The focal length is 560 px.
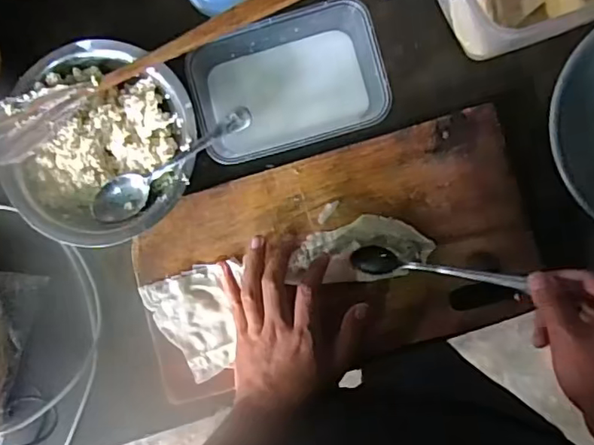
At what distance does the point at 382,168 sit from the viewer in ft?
1.75

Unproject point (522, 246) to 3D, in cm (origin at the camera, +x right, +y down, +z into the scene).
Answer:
(20.0, 2.3, 52.8)

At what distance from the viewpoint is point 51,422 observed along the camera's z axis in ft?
1.72

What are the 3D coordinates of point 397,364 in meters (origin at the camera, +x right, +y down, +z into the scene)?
(0.087, 0.127, 0.500)

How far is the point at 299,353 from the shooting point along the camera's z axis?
1.531 feet

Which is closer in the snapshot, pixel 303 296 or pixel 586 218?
pixel 303 296

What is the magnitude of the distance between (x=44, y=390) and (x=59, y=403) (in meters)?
0.02

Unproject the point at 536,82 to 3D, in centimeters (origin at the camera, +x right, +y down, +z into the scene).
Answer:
(21.0, -12.3, 53.6)

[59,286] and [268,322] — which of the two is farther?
[59,286]

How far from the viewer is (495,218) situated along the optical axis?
0.53 m

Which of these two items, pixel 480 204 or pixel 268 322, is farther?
pixel 480 204

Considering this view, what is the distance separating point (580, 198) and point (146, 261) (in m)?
0.40

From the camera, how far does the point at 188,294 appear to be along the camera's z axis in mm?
516

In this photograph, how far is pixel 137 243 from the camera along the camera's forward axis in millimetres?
522

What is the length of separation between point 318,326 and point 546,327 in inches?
6.95

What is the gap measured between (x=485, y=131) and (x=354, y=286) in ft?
0.60

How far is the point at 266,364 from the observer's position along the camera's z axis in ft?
1.56

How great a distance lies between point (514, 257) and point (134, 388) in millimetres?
381

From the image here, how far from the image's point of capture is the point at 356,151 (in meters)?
0.54

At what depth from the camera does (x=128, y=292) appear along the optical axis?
0.54 meters

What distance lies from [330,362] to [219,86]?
28.3 cm
